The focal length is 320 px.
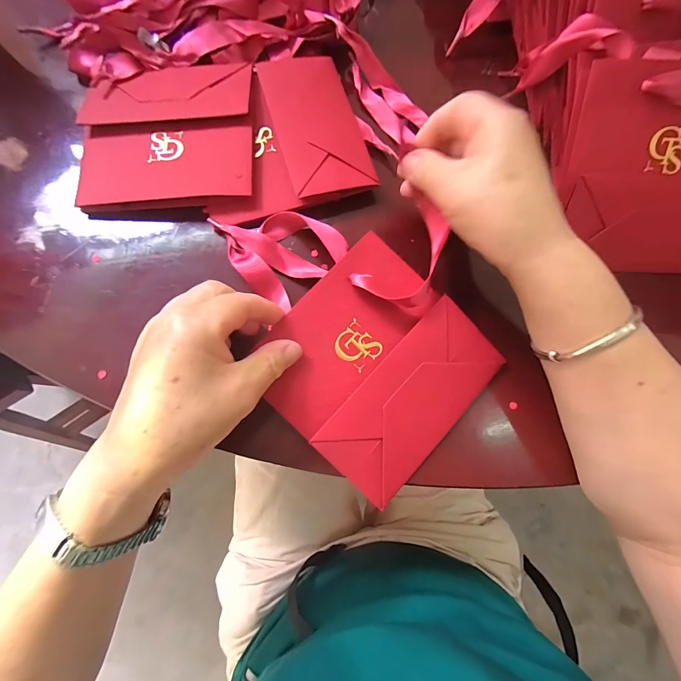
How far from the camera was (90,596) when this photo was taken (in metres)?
0.179

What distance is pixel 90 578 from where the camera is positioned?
17.6 centimetres

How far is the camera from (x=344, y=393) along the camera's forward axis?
0.223 meters

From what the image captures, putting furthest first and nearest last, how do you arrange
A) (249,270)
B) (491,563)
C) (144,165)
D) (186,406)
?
(491,563)
(144,165)
(249,270)
(186,406)

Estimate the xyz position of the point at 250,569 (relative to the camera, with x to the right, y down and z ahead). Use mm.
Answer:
(-98, 249, 354)

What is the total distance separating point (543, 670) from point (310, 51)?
21.59 inches

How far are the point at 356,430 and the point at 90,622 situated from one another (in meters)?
0.185

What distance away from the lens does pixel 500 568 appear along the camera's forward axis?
0.392 metres

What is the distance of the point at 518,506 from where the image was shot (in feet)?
3.397

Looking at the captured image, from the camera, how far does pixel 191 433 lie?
15.7 centimetres

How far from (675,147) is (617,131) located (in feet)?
0.156

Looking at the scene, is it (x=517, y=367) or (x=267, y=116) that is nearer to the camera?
(x=517, y=367)

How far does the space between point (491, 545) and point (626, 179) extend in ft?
1.318

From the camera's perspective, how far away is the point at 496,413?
0.780 ft

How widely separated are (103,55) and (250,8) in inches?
5.54

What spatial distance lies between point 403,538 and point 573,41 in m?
0.487

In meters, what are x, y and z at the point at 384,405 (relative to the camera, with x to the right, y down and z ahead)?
(0.029, 0.043, 0.217)

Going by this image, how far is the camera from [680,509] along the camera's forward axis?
172 millimetres

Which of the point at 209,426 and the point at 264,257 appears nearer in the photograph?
the point at 209,426

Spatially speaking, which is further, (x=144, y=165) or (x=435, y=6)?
(x=435, y=6)

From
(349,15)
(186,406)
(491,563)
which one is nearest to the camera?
(186,406)

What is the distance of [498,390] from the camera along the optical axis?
0.244 meters

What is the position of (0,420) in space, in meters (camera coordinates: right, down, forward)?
(-0.616, 0.145, 0.587)
